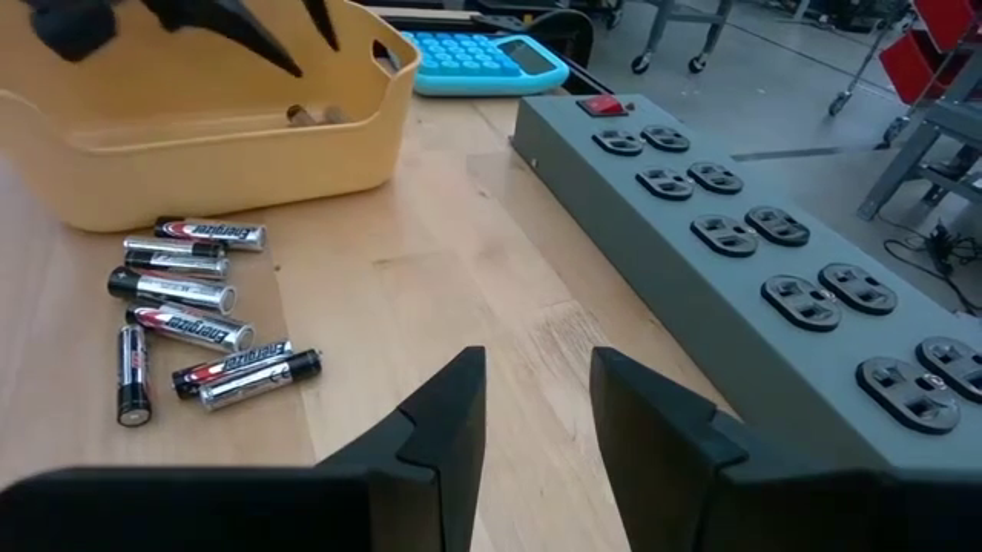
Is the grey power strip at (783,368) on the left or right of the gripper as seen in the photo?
The answer is right.
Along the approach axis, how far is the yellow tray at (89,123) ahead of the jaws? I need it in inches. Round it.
Approximately 9 in.
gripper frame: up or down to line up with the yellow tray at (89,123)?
It's up.
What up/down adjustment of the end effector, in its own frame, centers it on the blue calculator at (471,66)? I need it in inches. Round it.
Shift 3 in up.
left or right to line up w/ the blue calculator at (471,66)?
Left, I think.
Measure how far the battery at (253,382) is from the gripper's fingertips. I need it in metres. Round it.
That's about 0.13 m.
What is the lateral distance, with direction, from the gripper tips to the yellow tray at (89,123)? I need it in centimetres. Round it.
From here, 26 cm left.
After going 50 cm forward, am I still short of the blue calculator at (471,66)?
no
